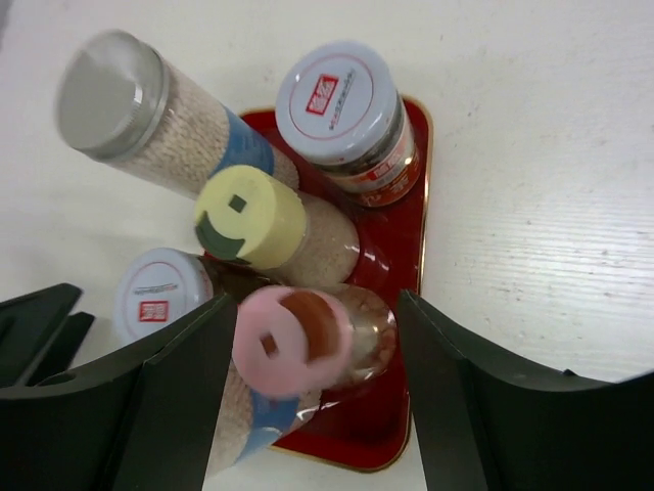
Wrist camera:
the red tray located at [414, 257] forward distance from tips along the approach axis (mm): 84
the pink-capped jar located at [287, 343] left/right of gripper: left
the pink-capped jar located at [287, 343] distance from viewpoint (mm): 168
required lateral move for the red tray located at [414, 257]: right
